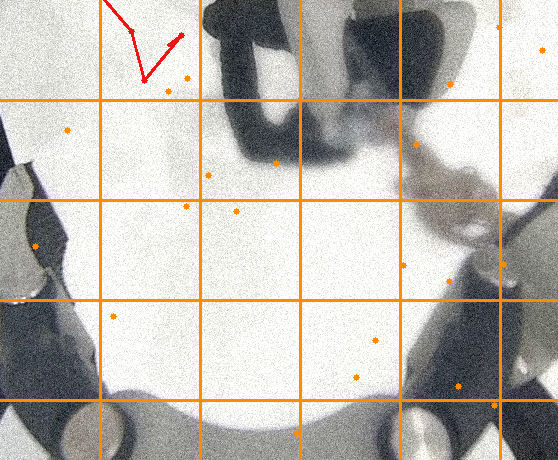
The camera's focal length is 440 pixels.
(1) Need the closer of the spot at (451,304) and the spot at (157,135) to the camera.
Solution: The spot at (451,304).
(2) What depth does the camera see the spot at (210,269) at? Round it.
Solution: Roughly 44 cm.
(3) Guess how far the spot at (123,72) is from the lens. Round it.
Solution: Roughly 38 cm.
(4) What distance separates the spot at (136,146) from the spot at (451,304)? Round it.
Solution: Roughly 37 cm.
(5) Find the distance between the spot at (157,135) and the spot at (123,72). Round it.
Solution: Roughly 7 cm.
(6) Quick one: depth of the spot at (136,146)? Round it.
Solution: Roughly 40 cm.
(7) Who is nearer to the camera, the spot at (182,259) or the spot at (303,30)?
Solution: The spot at (303,30).
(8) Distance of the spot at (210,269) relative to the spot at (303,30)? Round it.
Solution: Roughly 34 cm.
